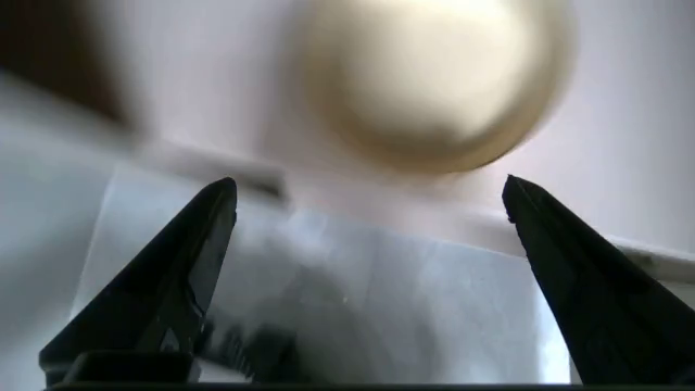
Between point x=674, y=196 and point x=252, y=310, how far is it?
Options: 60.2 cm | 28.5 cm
60.2 cm
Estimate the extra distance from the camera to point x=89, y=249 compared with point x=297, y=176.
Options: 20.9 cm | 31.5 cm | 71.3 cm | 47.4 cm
47.4 cm
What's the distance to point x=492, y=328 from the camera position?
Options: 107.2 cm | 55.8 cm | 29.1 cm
55.8 cm
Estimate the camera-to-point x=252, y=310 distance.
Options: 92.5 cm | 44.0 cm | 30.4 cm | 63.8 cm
63.8 cm
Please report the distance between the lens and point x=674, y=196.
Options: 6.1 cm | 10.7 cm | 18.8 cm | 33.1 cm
18.8 cm
